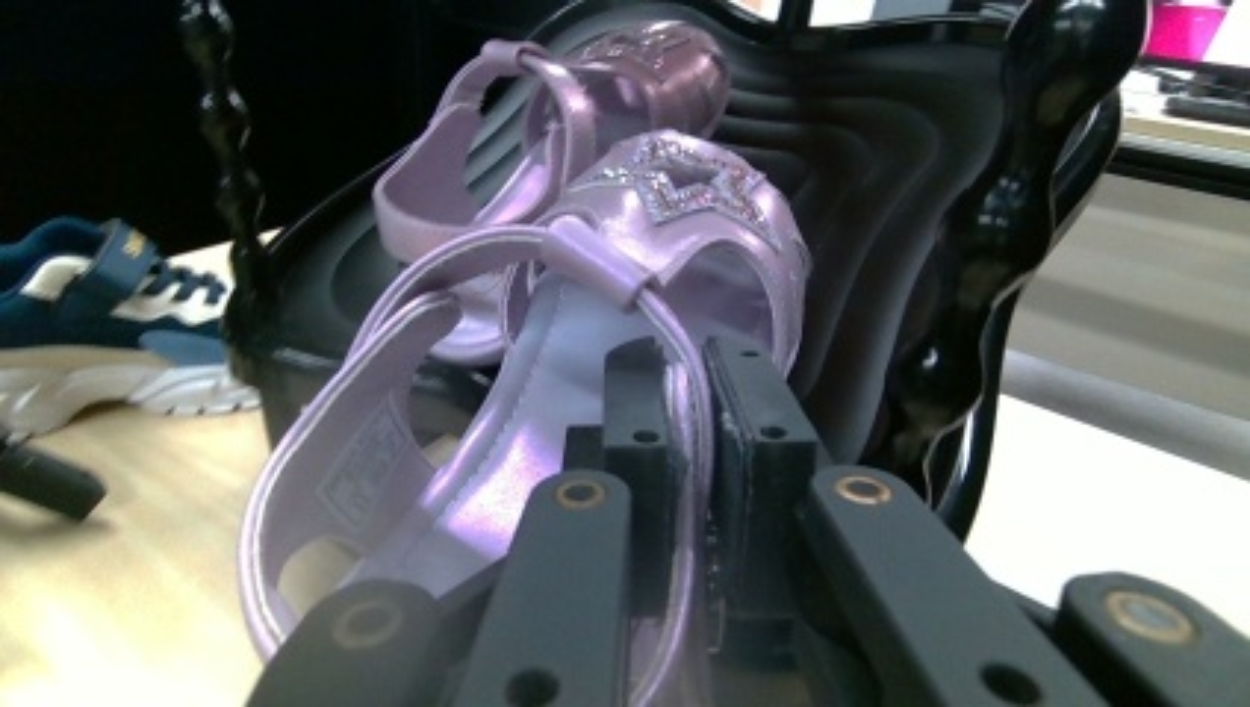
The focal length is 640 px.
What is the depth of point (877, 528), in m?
0.064
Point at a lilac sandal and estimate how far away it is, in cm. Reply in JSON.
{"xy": [641, 83], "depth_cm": 24.5}
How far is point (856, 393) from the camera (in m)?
0.194
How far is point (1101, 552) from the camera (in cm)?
32.5
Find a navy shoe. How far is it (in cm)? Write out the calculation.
Location: (110, 316)
Edges: (105, 224), (128, 402)
Apparent size = √((128 − 105)² + (402 − 224)²) = 179 px
Actual size ≈ 9.6 cm
Depth = focal length × actual size / apparent size = 640 × 9.6 / 179 = 34.3 cm
